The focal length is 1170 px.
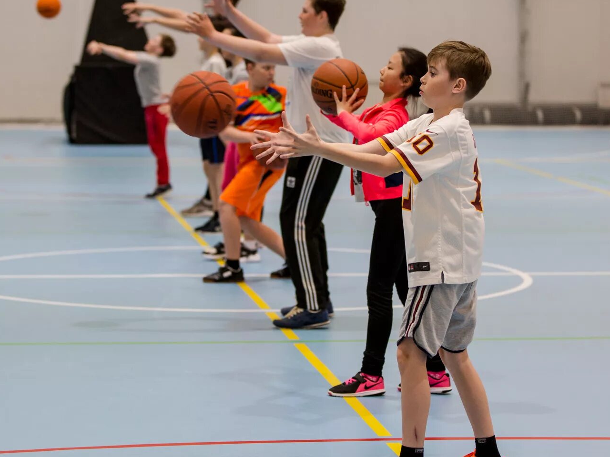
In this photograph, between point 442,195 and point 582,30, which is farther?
point 582,30

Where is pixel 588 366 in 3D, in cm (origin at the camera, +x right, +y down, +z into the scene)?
(150, 73, 624)

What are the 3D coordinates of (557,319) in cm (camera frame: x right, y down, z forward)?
(158, 57, 740)

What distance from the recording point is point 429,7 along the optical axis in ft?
84.4

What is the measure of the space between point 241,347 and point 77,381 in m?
1.11

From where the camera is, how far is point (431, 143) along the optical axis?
424 cm

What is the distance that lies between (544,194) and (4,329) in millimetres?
8659

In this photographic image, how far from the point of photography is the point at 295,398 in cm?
555

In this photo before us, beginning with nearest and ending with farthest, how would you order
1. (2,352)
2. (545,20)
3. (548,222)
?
(2,352), (548,222), (545,20)

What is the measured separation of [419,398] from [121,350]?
252 cm

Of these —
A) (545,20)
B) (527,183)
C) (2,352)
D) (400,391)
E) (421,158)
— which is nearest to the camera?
(421,158)

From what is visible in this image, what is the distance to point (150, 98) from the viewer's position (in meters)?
13.5

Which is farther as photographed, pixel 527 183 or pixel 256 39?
pixel 527 183

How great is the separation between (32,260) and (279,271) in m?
2.05

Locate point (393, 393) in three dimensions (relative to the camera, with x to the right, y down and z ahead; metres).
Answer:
(0.43, 0.80, 5.70)

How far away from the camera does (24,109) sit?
2466 cm

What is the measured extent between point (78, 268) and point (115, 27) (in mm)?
11441

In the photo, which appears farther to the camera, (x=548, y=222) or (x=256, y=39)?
(x=548, y=222)

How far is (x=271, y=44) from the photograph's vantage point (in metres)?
6.86

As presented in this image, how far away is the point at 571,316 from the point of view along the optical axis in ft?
24.6

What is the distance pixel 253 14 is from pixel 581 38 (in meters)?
7.42

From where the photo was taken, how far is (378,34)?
25.5 meters

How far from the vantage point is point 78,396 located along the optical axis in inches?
217
